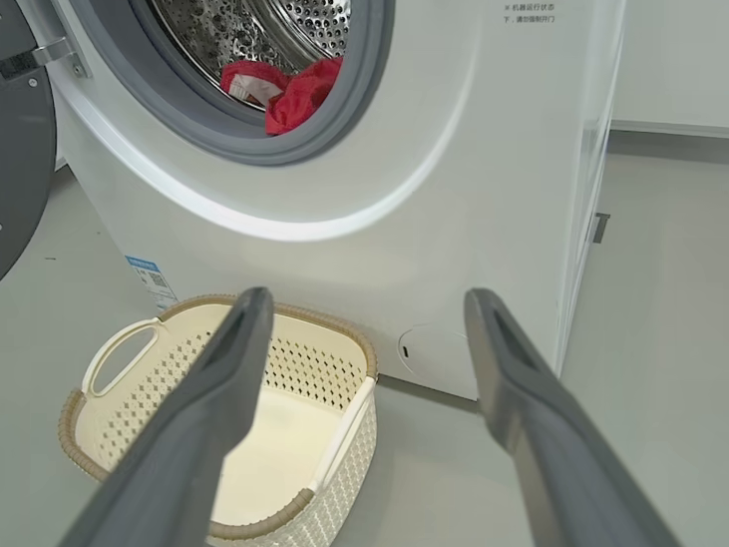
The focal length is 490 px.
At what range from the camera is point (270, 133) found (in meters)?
0.50

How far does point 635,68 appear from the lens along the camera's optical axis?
0.84 m

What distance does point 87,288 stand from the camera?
2.975 ft

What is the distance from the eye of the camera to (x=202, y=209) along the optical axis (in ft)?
1.81

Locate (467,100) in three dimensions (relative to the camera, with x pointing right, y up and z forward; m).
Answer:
(0.070, 0.119, 0.345)

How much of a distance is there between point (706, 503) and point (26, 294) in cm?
109.8

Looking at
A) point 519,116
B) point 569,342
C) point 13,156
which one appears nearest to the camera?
point 519,116

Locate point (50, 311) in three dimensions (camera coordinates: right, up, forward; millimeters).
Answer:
(-572, -68, 867)

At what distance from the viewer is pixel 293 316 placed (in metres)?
0.55

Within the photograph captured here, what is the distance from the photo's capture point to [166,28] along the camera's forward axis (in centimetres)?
51.8

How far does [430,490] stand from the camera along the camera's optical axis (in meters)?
0.52

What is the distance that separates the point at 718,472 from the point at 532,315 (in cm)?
26.9

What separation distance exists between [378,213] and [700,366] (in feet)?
1.48

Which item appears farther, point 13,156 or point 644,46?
point 644,46

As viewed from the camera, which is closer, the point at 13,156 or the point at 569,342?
the point at 13,156

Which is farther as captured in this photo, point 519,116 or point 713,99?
point 713,99

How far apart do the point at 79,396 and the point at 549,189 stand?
1.540ft

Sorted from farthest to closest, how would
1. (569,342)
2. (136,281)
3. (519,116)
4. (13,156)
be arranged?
(136,281) > (569,342) > (13,156) > (519,116)

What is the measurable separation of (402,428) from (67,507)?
40.7 cm

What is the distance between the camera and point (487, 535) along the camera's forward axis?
0.47m

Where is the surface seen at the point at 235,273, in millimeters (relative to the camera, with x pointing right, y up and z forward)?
(-158, 1, 594)

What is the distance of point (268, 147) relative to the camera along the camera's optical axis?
465 mm

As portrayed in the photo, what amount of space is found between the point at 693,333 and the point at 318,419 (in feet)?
1.61
